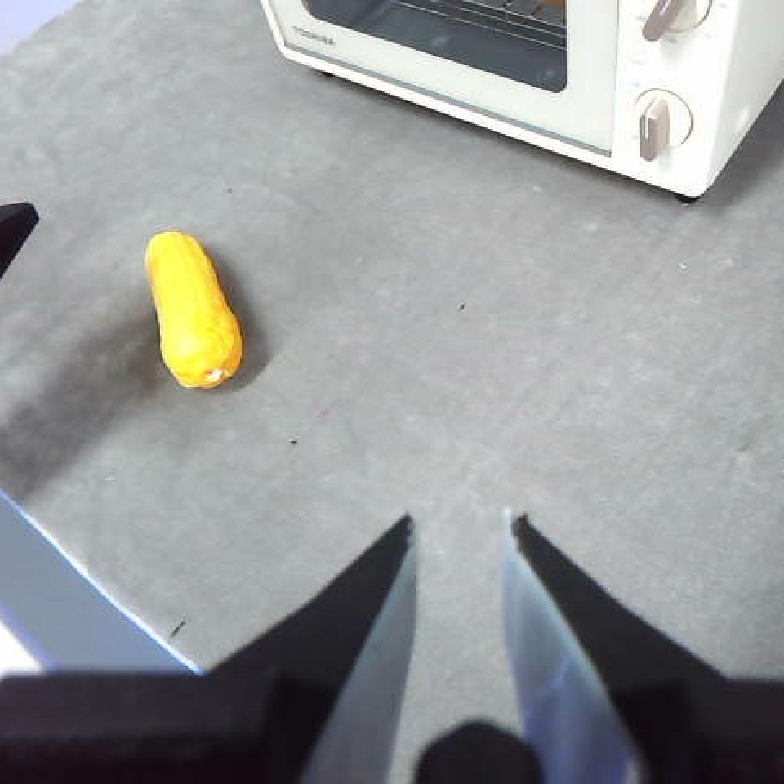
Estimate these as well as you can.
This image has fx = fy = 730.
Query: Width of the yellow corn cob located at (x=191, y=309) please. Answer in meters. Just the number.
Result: 0.043
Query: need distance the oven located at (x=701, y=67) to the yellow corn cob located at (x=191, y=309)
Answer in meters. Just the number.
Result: 0.318
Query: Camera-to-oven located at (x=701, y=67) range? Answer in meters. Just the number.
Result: 0.387
